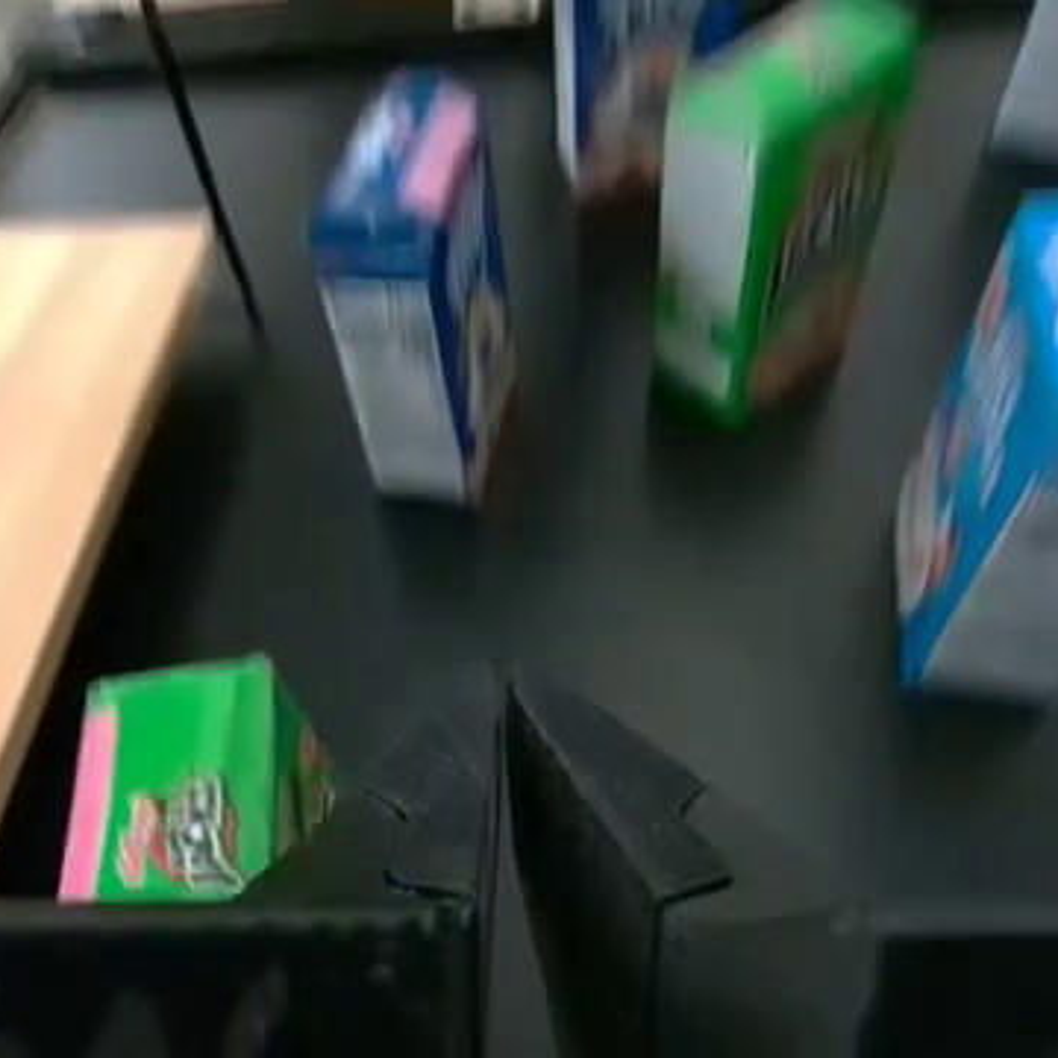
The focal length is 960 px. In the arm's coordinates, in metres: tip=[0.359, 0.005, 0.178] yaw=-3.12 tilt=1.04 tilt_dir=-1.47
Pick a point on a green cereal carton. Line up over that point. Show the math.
Green cereal carton: pixel (789, 113)
Spot straight below the gripper: (551, 1042)
Offset right in the image ~ 0.092 m
Offset up in the image ~ 0.211 m
Image right, in the arm's axes = (cos(yaw), sin(yaw)) = (cos(-3.12), sin(-3.12)) = (-1.000, -0.022)
Image up, in the arm's axes = (-sin(yaw), cos(yaw)) = (0.022, -1.000)
Move = offset right * image right + offset up * image up = 0.092 * (-1.000, -0.022) + 0.211 * (0.022, -1.000) = (-0.087, -0.213) m
Goal = tip + move = (0.359, 0.005) + (-0.087, -0.213) = (0.272, -0.208) m
Length of the move = sqrt((-0.087)**2 + (-0.213)**2) = 0.230 m
Lined up already (within 0.02 m)? 0.230 >= 0.02, so no
